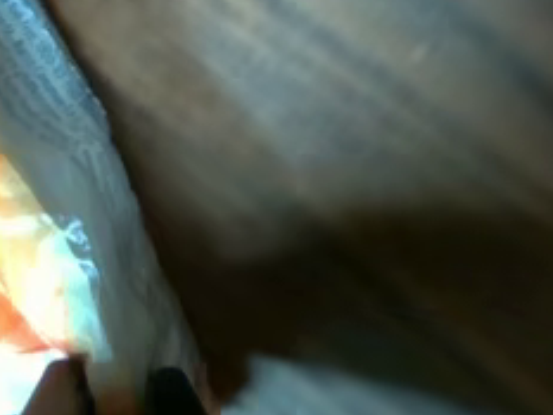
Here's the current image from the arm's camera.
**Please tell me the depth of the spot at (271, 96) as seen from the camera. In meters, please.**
0.090 m.

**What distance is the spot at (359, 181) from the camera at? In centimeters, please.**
9.1 cm.

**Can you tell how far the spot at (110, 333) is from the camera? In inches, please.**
3.6 in.

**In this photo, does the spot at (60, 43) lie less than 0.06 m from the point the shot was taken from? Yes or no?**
No.

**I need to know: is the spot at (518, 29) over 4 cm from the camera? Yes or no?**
Yes.

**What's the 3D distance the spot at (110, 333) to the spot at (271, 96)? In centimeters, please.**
3.4 cm.

